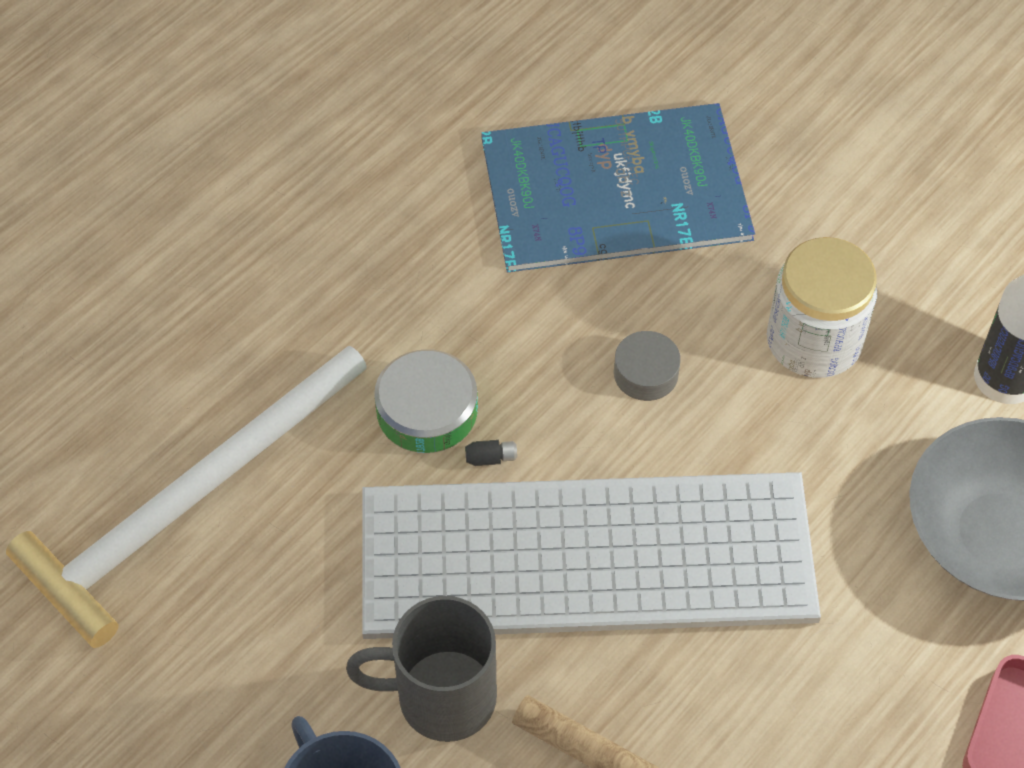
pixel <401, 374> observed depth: 161 centimetres
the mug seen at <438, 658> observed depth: 151 centimetres
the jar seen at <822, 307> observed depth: 156 centimetres
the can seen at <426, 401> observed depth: 159 centimetres
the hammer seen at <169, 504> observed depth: 155 centimetres
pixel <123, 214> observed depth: 174 centimetres
